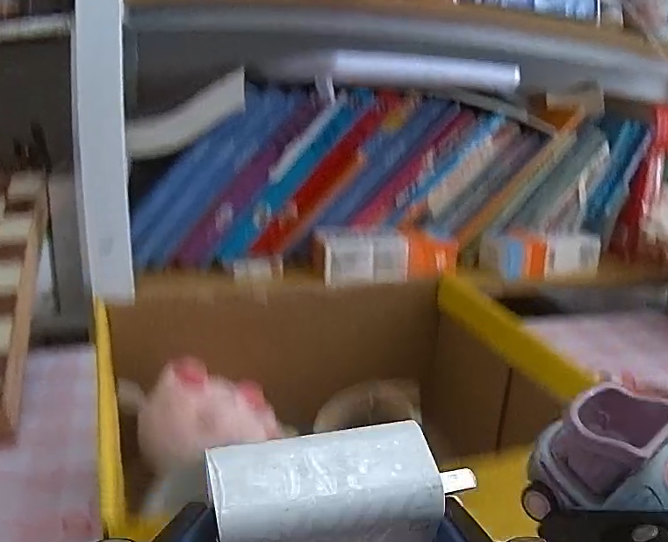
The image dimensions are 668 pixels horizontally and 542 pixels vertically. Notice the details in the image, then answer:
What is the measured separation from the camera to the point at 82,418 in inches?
18.58

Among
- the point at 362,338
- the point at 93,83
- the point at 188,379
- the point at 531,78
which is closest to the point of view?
the point at 188,379

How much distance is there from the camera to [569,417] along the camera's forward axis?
0.610 feet

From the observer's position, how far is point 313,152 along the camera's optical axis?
68.4 cm

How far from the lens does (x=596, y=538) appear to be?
16.4cm

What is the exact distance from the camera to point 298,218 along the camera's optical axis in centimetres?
70.0

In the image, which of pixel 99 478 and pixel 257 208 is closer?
pixel 99 478

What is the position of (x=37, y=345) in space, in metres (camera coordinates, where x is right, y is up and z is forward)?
(-0.306, -0.070, 0.624)

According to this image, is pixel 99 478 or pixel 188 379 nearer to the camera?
pixel 99 478

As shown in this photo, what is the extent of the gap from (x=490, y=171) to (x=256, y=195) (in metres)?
0.271

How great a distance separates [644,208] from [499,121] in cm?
24.3

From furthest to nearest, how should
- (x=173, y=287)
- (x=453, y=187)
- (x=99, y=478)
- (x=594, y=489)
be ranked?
(x=453, y=187) > (x=173, y=287) > (x=99, y=478) > (x=594, y=489)

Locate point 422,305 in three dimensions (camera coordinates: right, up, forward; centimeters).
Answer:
(6.2, -2.4, 45.6)

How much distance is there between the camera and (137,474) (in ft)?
1.208

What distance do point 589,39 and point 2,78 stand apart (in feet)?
2.349

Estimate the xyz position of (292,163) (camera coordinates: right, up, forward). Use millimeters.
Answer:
(-43, 113, 683)

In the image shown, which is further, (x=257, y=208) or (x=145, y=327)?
(x=257, y=208)

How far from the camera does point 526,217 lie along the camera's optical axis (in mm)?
772

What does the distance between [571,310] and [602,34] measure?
13.54 inches

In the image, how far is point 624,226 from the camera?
0.816 metres

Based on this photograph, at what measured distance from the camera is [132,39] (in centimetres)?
77.4

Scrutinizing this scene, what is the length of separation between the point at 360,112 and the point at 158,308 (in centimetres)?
37.1

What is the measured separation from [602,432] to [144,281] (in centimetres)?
53.8
